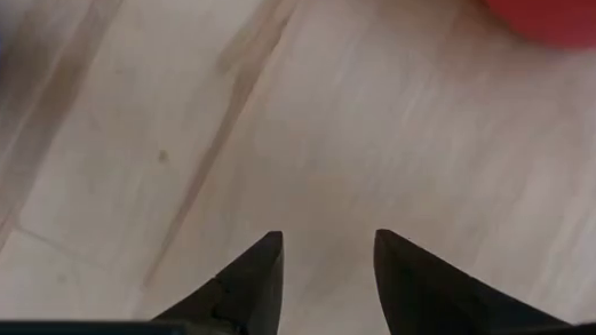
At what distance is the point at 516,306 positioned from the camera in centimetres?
6.2

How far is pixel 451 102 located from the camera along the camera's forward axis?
12.4 centimetres

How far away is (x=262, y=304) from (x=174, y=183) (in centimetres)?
6.3

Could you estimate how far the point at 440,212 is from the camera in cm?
12.6

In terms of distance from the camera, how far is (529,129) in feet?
0.415

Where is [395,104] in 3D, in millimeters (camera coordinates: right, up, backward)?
(32, 20, -123)

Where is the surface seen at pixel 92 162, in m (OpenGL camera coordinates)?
(-0.066, 0.001, -0.117)

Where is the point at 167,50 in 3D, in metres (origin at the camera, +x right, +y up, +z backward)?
(-0.041, 0.036, -0.117)

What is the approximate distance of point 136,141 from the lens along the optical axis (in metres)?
0.117

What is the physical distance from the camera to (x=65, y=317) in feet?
0.389

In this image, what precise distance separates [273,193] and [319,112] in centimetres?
3.0

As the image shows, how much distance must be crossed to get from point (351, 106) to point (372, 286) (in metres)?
0.061

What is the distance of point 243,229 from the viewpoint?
0.121 m

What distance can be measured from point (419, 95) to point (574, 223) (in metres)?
0.072

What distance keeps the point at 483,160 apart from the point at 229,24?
9.5 cm

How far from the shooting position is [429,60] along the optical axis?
0.123 m

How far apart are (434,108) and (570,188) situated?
5.7 centimetres

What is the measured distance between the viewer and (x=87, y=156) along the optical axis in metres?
0.117
